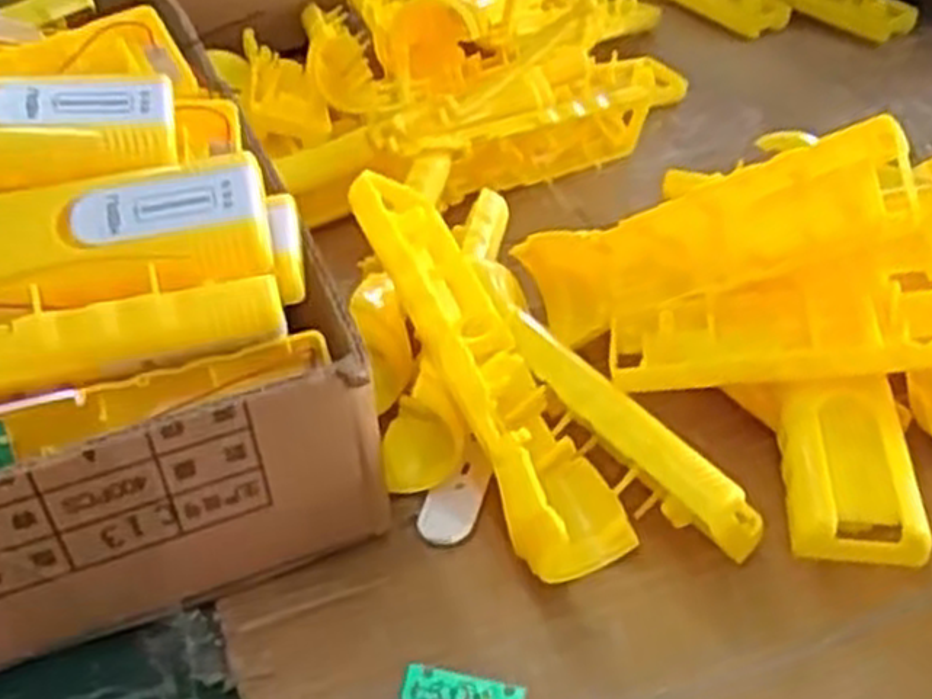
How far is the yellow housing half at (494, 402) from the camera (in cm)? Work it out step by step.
Edge pixels: (358, 178), (594, 573)
Physical span ≈ 16.1 cm
Span in the image = √((594 − 358)² + (573 − 178)²) = 460 px
Focal length ≈ 1110 px
Distance = focal length × physical span / span in the image = 1110 × 16.1 / 460 = 38.9 cm
